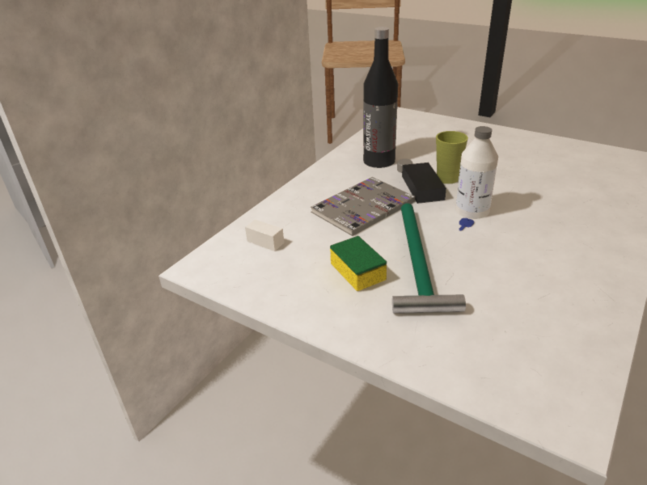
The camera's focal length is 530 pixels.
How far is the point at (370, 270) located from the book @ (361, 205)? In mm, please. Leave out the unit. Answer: 244
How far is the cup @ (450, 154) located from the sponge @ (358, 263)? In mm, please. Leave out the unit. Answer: 384
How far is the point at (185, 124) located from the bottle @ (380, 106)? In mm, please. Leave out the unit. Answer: 478
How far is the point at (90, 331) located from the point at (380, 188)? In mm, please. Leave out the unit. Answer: 749
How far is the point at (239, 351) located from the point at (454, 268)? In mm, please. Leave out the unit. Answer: 1013
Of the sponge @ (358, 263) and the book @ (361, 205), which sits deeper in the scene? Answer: book
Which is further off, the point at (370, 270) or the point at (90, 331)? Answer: point at (90, 331)
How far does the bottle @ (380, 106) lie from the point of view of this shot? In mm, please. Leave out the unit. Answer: 1145
